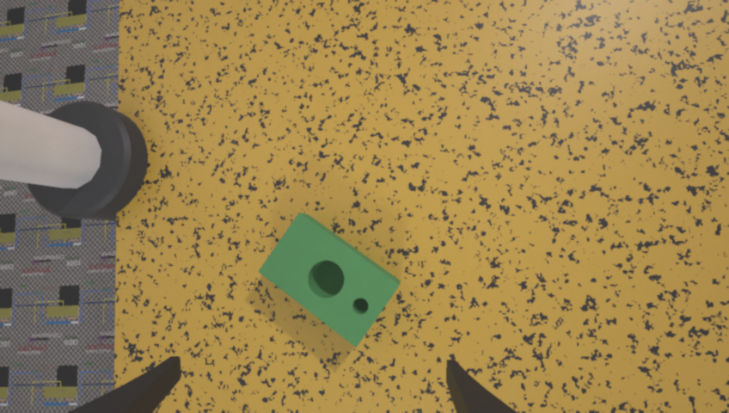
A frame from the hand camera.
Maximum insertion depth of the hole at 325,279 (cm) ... 1.9
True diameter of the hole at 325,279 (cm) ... 2.4
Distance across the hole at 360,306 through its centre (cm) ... 1.0
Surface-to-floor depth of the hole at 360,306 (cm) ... 1.4
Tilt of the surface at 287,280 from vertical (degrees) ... 90
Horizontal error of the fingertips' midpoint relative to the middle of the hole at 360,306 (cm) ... 0.2
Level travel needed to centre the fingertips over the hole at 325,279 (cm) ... 2.8
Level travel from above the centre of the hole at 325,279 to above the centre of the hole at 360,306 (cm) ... 2.8
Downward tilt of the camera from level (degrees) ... 81
